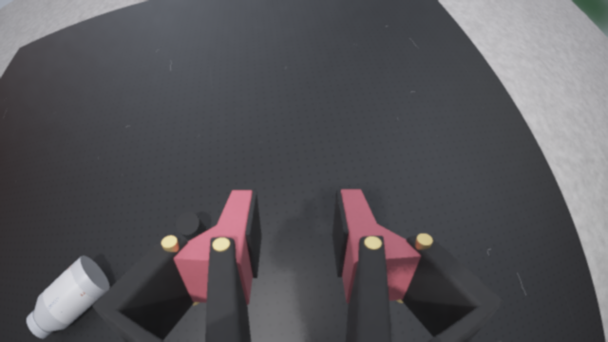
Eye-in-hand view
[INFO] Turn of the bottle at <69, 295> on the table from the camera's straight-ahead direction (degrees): 45°
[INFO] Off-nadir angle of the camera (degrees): 30°
